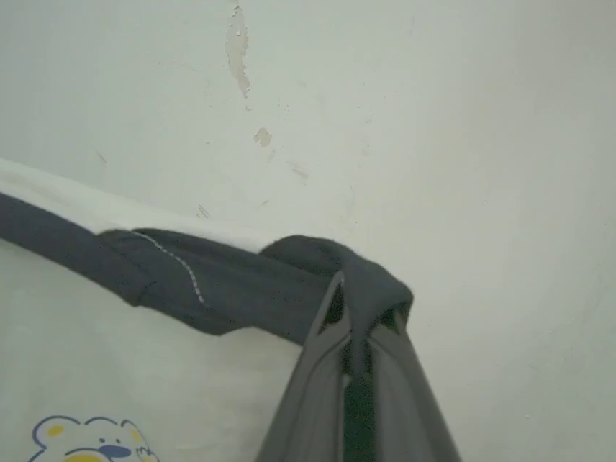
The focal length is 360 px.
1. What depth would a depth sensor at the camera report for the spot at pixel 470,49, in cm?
28cm.
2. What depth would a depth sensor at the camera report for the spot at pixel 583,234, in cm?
27cm.
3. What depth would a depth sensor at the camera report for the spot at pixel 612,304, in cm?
27cm.
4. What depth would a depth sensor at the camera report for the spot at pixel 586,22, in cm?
26cm.
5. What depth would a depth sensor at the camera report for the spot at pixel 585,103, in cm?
26cm.
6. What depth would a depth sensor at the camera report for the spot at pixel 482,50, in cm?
28cm.
